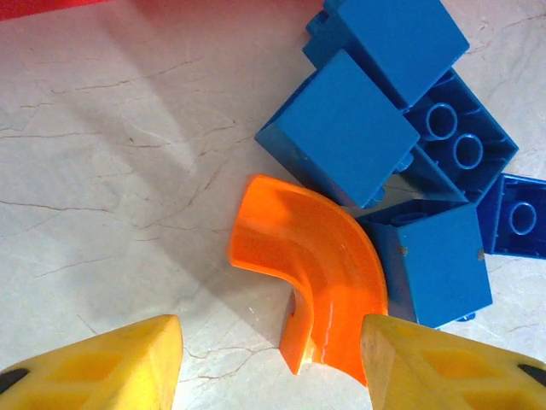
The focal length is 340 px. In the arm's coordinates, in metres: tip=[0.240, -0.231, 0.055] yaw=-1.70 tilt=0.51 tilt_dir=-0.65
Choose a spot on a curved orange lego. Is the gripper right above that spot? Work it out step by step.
Curved orange lego: at (293, 235)
Going straight down, the gripper lands at: (244, 296)
Gap right in the image ≈ 0.017 m
Gap up in the image ≈ 0.023 m
Image right, in the arm's axes = (cos(yaw), sin(yaw)) = (cos(-1.70), sin(-1.70)) = (-0.129, -0.992)
Image up, in the arm's axes = (-sin(yaw), cos(yaw)) = (0.992, -0.129)
Move = gap right * image right + gap up * image up = 0.017 * (-0.129, -0.992) + 0.023 * (0.992, -0.129) = (0.021, -0.020) m
New position = tip + move = (0.240, -0.231) + (0.021, -0.020) = (0.261, -0.251) m
Length of the move = sqrt(0.021^2 + (-0.020)^2) = 0.029 m
Lined up (within 0.02 m)? 0.029 >= 0.02, so no
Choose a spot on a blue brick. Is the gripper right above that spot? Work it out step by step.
Blue brick: at (338, 134)
Going straight down, the gripper lands at: (244, 296)
Gap right in the image ≈ 0.023 m
Gap up in the image ≈ 0.056 m
Image right, in the arm's axes = (cos(yaw), sin(yaw)) = (cos(-1.70), sin(-1.70)) = (-0.129, -0.992)
Image up, in the arm's axes = (-sin(yaw), cos(yaw)) = (0.992, -0.129)
Move = gap right * image right + gap up * image up = 0.023 * (-0.129, -0.992) + 0.056 * (0.992, -0.129) = (0.053, -0.030) m
New position = tip + move = (0.240, -0.231) + (0.053, -0.030) = (0.293, -0.261) m
Length of the move = sqrt(0.053^2 + (-0.030)^2) = 0.061 m
Lined up (within 0.02 m)? 0.061 >= 0.02, so no
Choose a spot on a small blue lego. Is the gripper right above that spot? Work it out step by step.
Small blue lego: at (427, 241)
Going straight down, the gripper lands at: (244, 296)
Gap right in the image ≈ 0.056 m
Gap up in the image ≈ 0.022 m
Image right, in the arm's axes = (cos(yaw), sin(yaw)) = (cos(-1.70), sin(-1.70)) = (-0.129, -0.992)
Image up, in the arm's axes = (-sin(yaw), cos(yaw)) = (0.992, -0.129)
Move = gap right * image right + gap up * image up = 0.056 * (-0.129, -0.992) + 0.022 * (0.992, -0.129) = (0.015, -0.058) m
New position = tip + move = (0.240, -0.231) + (0.015, -0.058) = (0.255, -0.289) m
Length of the move = sqrt(0.015^2 + (-0.058)^2) = 0.060 m
Lined up (within 0.02 m)? 0.060 >= 0.02, so no
